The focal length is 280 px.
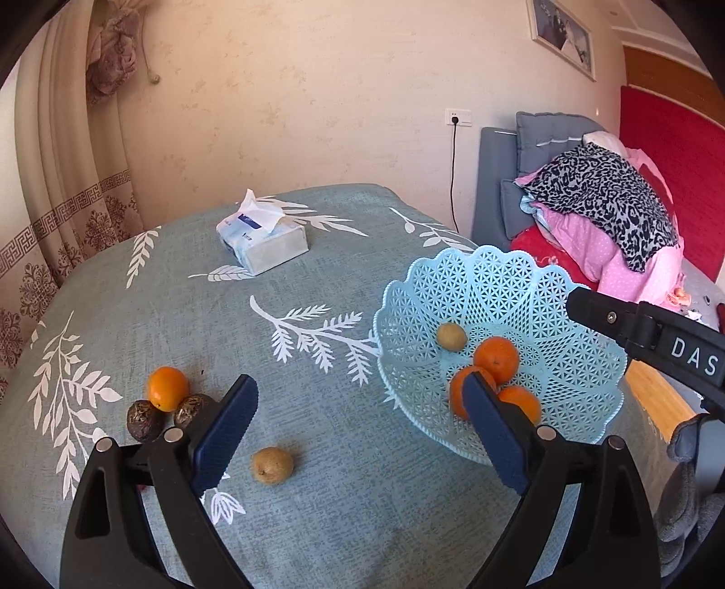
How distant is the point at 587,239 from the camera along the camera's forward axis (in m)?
0.898

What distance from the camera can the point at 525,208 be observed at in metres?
1.199

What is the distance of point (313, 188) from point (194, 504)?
0.564 m

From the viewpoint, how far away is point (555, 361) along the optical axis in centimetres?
20.7

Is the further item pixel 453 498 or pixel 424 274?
pixel 424 274

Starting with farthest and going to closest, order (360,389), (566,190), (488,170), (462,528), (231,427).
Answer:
(488,170) > (566,190) > (360,389) > (462,528) > (231,427)

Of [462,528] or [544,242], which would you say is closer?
[462,528]

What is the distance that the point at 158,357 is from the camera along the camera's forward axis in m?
0.237

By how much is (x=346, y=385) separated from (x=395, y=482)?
3.50 inches

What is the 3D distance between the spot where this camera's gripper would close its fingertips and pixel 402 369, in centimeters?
7.9

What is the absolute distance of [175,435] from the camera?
2.54 inches

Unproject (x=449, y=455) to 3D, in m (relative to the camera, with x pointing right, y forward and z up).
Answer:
(0.064, 0.167, -0.110)

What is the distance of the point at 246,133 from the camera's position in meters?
0.885

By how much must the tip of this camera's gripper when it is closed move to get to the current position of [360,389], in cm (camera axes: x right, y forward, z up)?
(0.1, 8.5, -3.8)

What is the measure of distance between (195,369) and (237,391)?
0.181 m

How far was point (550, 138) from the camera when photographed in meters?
1.097

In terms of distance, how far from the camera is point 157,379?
17.9cm

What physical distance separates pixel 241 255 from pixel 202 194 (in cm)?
86.8

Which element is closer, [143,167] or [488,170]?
[143,167]

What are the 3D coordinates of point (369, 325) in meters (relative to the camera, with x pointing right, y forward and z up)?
(0.010, 0.276, -0.026)

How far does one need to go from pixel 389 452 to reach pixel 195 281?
1.060 feet

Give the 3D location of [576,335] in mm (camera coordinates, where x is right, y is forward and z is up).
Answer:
(202, 202, -34)

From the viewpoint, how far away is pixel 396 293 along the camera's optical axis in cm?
23.2

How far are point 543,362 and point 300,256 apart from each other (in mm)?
319

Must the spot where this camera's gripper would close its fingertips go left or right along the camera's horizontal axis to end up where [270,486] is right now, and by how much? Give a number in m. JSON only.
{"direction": "left", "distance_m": 0.060}

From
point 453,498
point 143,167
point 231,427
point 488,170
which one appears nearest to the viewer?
point 231,427

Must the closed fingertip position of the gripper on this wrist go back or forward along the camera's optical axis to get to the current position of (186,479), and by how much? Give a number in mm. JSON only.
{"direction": "back", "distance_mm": 81}
